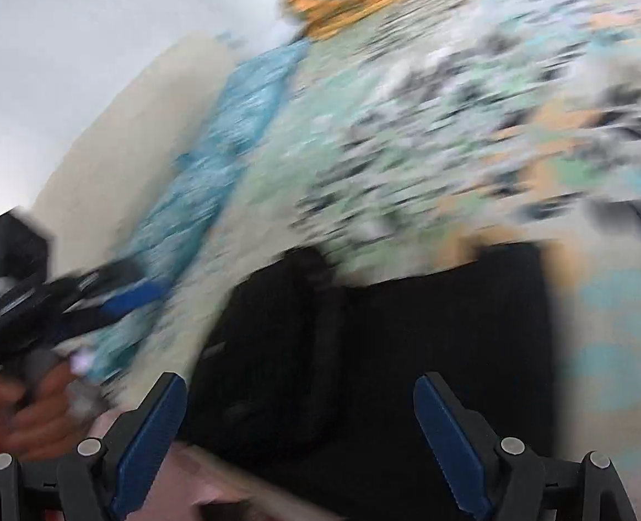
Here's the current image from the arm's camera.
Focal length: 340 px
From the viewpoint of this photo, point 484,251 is 23.0 centimeters away.
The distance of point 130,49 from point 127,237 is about 121.1 centimeters.
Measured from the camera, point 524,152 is 24.6 centimeters away.
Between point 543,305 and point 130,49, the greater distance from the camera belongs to point 130,49.
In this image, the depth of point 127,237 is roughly 98.4 centimeters.
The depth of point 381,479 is 17.9 centimeters.
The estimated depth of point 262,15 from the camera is 190.5 centimeters.
